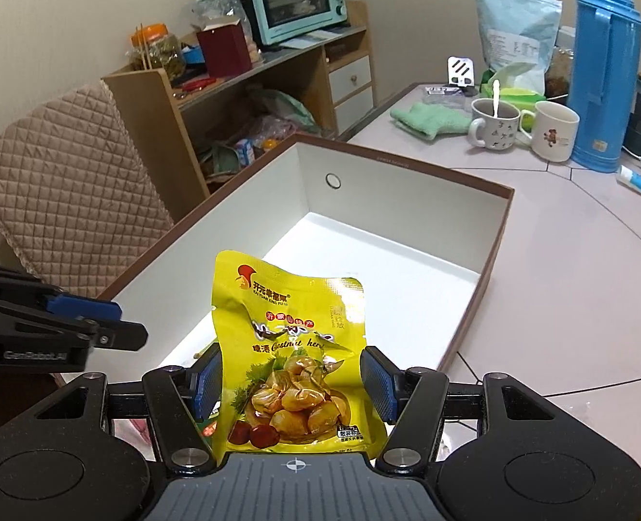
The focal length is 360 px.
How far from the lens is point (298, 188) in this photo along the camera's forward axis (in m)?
0.434

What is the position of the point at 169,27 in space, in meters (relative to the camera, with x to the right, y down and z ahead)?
(-0.486, -0.781, 0.944)

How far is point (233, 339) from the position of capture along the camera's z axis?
139 mm

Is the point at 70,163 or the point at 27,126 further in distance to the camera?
the point at 70,163

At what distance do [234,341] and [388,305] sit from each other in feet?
0.788

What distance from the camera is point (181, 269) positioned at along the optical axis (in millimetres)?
322

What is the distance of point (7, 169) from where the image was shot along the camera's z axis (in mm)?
565

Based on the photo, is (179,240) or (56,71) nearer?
(179,240)

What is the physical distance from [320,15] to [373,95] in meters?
0.420

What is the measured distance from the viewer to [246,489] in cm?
4.7

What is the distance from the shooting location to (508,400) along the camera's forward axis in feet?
0.257

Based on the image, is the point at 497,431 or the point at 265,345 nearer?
the point at 497,431

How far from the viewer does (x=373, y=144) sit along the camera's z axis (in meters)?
0.590

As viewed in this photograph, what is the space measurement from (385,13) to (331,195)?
1.117 meters

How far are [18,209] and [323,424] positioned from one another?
2.836 ft

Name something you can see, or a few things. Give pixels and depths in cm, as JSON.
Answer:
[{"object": "yellow chestnut snack packet", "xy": [292, 319], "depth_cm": 15.4}]

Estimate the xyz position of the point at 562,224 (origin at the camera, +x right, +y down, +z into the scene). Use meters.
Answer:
(0.329, -0.050, 0.408)

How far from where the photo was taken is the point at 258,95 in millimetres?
1193
